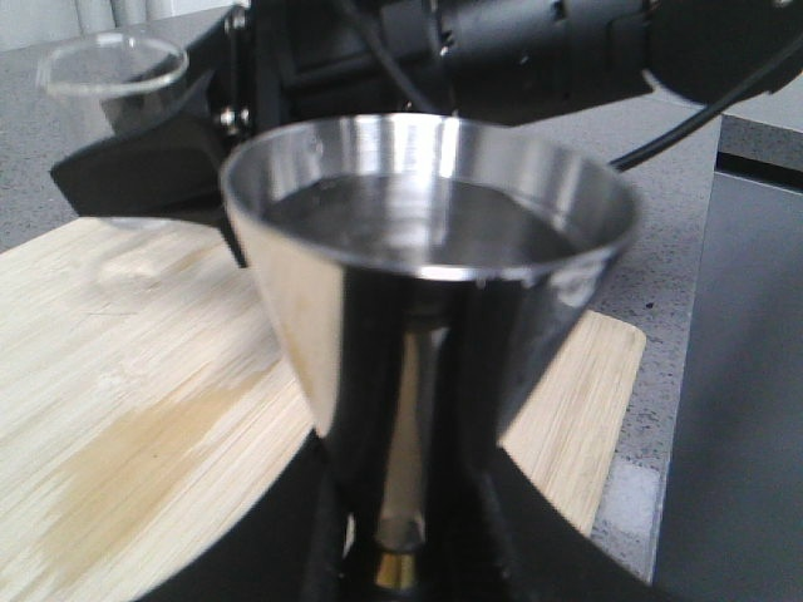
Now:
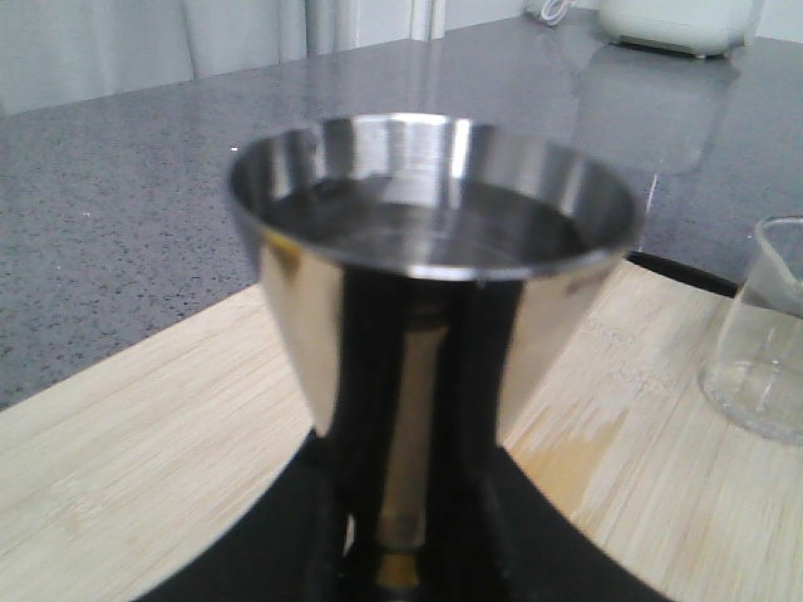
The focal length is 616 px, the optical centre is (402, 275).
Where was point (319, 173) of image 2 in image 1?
moved
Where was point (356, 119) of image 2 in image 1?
moved
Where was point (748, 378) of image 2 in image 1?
hidden
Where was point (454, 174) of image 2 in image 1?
moved
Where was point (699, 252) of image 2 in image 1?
hidden
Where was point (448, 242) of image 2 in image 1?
moved
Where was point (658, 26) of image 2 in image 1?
out of view
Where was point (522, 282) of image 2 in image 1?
on the gripper
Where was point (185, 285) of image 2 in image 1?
out of view
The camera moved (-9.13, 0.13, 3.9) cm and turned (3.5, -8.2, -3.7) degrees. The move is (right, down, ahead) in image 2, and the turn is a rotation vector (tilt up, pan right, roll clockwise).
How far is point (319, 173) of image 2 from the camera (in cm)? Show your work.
Same point in image 1: it moved, so can't triangulate
Depth by eye ≈ 8.8 cm
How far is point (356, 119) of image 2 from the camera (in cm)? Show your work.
Same point in image 1: it moved, so can't triangulate
Depth by eye ≈ 9.1 cm
